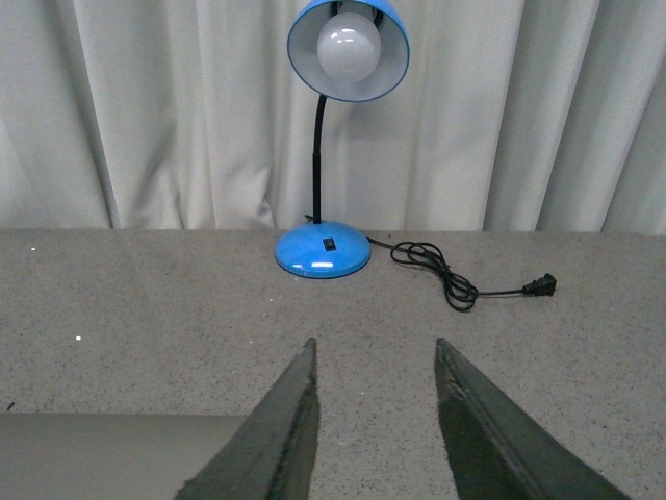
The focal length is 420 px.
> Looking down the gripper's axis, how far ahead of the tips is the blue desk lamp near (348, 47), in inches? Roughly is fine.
Close to 13 in.
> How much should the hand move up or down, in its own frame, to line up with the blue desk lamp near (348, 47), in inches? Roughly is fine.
You'd move 2 in up.
